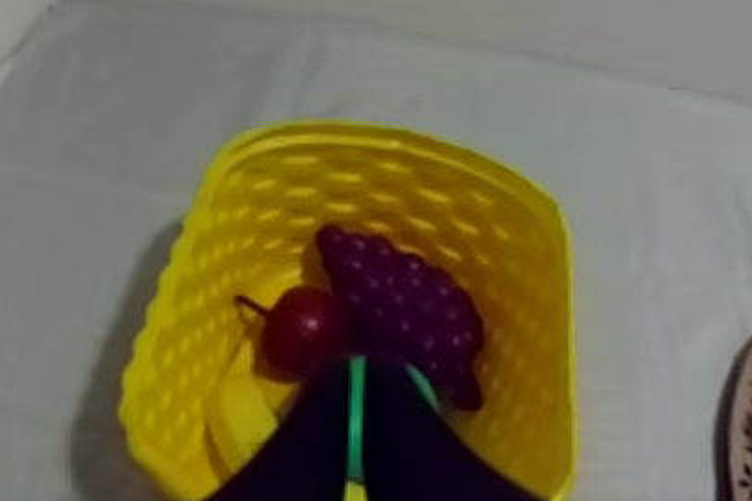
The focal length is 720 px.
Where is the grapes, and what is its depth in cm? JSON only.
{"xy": [401, 304], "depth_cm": 39.9}
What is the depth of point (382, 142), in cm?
40.6
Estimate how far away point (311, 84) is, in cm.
59.4
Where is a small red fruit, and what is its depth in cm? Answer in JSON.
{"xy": [304, 324], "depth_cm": 38.8}
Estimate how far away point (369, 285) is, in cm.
40.3
